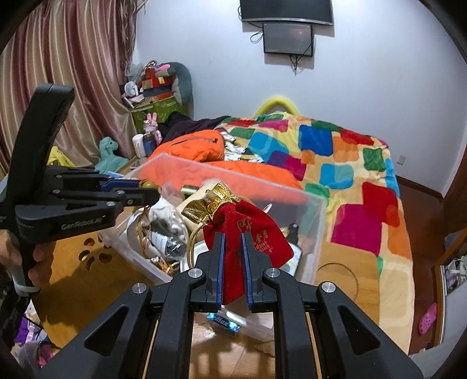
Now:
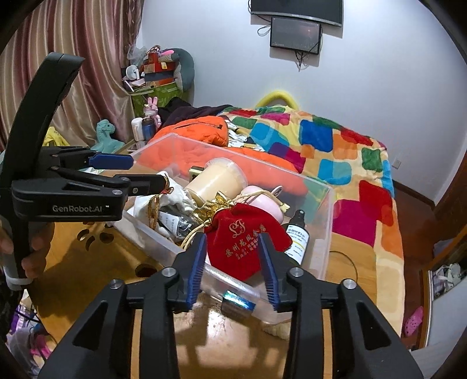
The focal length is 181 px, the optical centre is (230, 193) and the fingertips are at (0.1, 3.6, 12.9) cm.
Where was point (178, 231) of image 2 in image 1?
[166, 251]
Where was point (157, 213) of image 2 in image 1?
[148, 232]
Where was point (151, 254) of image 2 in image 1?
[146, 274]
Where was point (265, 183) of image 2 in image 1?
[260, 196]
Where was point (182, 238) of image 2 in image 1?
[171, 257]
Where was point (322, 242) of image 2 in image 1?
[314, 258]
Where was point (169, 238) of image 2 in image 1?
[159, 258]
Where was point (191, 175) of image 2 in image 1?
[183, 195]
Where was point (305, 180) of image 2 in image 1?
[296, 192]
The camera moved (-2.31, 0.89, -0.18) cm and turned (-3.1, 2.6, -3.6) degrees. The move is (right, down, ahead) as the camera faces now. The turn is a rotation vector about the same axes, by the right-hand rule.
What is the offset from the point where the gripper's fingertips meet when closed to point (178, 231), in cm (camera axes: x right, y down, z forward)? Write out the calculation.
Match in image 1: (166, 251)
Lens distortion: too large to triangulate
Depth by eye ≈ 16.6 cm
Right of the camera ≈ -5.0 cm
Down from the camera ≈ 3.7 cm
Offset = (right, down, depth) - fingertips = (-5.0, 3.7, 16.6) - (0.1, 3.6, 12.9) = (-5.1, 0.1, 3.7) cm
If I closed now, would that point be between the fingertips? no
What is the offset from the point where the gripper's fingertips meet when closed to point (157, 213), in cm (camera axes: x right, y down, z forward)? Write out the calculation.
Match in image 1: (148, 232)
Lens distortion: too large to triangulate
Depth by eye ≈ 16.4 cm
Right of the camera ≈ -7.0 cm
Down from the camera ≈ 1.9 cm
Offset = (right, down, depth) - fingertips = (-7.0, 1.9, 16.4) - (0.1, 3.6, 12.9) = (-7.1, -1.7, 3.5) cm
If I closed now, would that point be between the fingertips? no
